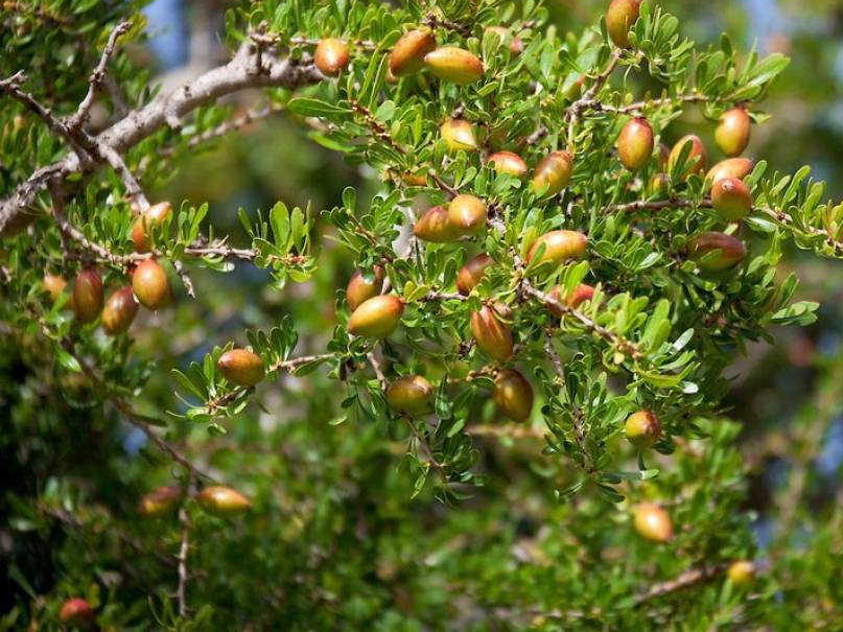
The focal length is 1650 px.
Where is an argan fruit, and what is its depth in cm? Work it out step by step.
Pixel: (558, 247)
Edge pixels: (525, 254), (586, 240)
Span in pixels = √((586 − 525)² + (254 − 240)²) = 63 px
Actual span ≈ 3.1 cm
Distance = focal length × actual span / span in pixels = 1650 × 3.1 / 63 = 81.2 cm
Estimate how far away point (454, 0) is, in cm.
89.6
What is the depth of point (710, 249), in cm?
86.9
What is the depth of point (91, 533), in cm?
106.9
